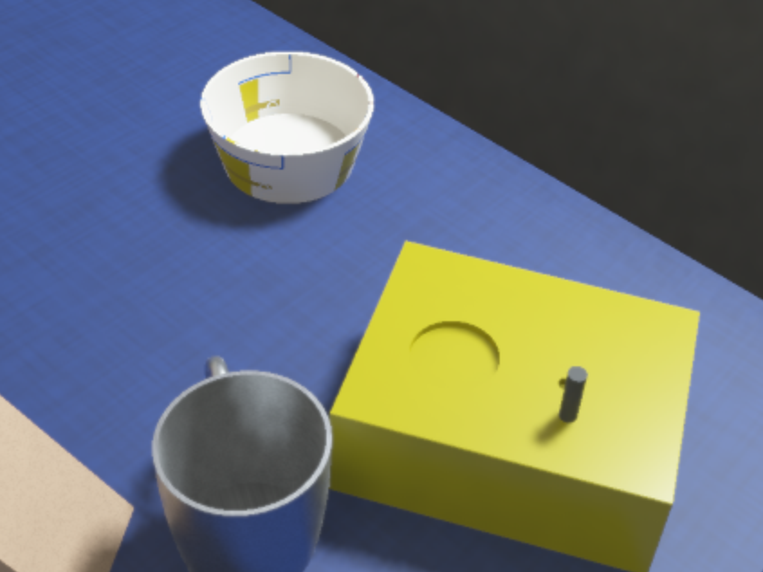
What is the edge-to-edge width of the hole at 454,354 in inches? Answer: 2
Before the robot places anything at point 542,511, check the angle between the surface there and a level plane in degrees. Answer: 90
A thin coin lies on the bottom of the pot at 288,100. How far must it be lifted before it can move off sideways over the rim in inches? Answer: 2
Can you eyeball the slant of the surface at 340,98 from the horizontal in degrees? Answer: 76
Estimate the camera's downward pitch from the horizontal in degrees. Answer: 46
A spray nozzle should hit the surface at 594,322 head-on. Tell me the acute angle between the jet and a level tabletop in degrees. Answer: 90
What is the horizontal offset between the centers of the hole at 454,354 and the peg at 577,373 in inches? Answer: 3
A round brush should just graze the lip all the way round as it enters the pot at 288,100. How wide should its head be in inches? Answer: 4
